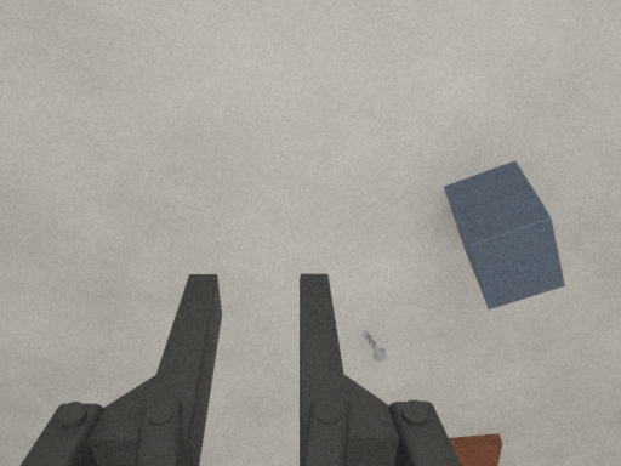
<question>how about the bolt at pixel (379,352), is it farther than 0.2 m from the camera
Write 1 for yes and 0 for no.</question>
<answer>1</answer>
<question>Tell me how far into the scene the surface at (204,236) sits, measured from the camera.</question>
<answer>around 0.259 m</answer>
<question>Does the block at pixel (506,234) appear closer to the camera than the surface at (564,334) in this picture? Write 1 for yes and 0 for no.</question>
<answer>1</answer>
